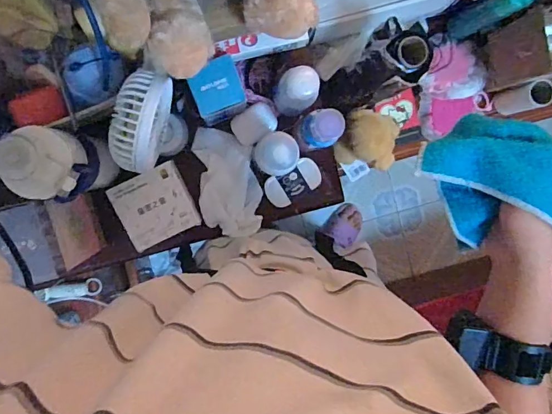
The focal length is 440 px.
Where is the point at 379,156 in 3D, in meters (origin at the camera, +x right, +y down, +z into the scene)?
(0.162, -0.079, 0.691)

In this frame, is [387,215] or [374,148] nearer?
[374,148]

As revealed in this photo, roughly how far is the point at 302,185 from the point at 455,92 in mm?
364

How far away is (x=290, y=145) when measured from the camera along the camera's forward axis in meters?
0.461

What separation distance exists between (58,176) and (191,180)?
212mm

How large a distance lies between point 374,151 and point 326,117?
247mm

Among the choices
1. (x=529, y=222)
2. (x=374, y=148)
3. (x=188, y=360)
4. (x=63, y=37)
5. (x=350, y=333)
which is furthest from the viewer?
(x=374, y=148)

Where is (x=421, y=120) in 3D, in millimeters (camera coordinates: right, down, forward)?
(266, -158, 804)

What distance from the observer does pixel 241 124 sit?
598 millimetres

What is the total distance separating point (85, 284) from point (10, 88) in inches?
17.82

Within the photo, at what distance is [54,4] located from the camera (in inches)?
19.03

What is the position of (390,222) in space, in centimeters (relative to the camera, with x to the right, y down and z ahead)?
(36.6, 5.1, 140.5)

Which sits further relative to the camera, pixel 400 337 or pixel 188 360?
pixel 400 337

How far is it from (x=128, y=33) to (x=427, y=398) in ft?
1.138

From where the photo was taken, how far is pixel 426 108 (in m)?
0.797

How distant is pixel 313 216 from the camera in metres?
1.392

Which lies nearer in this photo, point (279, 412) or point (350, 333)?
point (279, 412)

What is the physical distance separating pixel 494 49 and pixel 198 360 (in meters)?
0.757

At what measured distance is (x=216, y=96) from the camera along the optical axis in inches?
19.70

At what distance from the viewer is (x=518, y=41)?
699mm

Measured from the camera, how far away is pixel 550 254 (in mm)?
366

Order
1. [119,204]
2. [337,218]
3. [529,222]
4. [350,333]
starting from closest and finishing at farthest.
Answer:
1. [350,333]
2. [529,222]
3. [119,204]
4. [337,218]

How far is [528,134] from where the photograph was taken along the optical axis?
0.368 metres
